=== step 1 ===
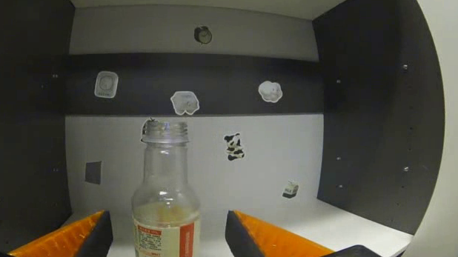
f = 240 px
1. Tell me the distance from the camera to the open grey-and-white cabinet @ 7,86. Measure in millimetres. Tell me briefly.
Estimated at 152 millimetres.
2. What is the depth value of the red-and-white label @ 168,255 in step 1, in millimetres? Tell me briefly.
The red-and-white label @ 168,255 in step 1 sits about 173 millimetres away.
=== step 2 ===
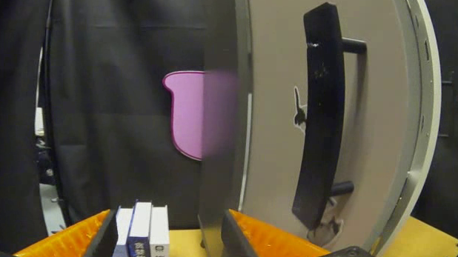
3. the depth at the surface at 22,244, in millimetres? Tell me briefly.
I'd estimate 391 millimetres.
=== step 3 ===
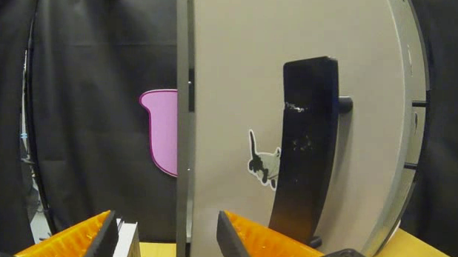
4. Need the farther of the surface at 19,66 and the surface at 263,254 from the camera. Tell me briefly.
I'd go with the surface at 19,66.
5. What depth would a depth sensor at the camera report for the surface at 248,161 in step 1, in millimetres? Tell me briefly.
415 millimetres or so.
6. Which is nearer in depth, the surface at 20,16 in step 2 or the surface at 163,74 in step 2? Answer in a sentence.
It looks like the surface at 20,16 in step 2 is nearer.
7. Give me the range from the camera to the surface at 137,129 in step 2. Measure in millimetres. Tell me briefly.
643 millimetres, roughly.
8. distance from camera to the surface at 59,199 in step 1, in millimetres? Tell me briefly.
Close to 282 millimetres.
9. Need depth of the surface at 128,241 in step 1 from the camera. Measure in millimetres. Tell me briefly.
Looks like 292 millimetres.
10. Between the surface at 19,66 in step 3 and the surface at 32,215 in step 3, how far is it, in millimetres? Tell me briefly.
542 millimetres
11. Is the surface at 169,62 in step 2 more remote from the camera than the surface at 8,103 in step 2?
yes
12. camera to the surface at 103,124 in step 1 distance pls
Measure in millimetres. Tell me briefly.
Maybe 339 millimetres.
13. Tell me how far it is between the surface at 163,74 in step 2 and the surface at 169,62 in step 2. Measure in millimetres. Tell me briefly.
It's about 39 millimetres.
